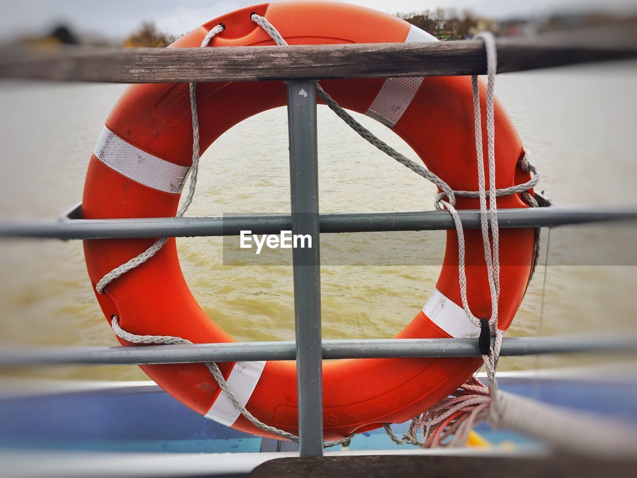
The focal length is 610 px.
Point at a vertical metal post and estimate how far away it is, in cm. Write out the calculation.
Pixel: (305, 261)
Opposite edges: (302, 80), (310, 455)
Span in pixels = √((310 - 302)² + (455 - 80)²) = 375 px
True span ≈ 55.7 cm
Distance = focal length · true span / span in pixels = 610 · 55.7 / 375 = 90.6 cm
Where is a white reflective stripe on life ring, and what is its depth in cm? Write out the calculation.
Pixel: (397, 90)
Opposite edges: (382, 123), (425, 31)
Span in pixels = √((425 - 382)² + (123 - 31)²) = 102 px
True span ≈ 16.2 cm
Distance = focal length · true span / span in pixels = 610 · 16.2 / 102 = 96.9 cm
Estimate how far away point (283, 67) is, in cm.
83.9
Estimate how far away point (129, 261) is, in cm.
98.5
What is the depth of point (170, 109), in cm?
95.3
